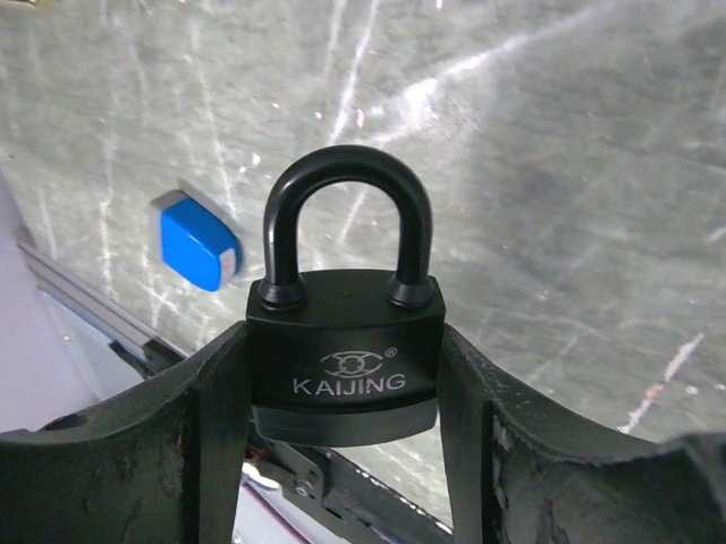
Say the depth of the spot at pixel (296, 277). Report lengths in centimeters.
Approximately 13.1 cm.
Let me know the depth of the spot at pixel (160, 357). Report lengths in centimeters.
Approximately 42.1 cm.
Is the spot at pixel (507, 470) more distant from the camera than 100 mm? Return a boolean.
False
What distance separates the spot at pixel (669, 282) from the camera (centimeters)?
Approximately 15.3 cm.
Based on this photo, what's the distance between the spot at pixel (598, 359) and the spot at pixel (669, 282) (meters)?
Approximately 0.043 m.
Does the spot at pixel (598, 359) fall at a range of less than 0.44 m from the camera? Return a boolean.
True
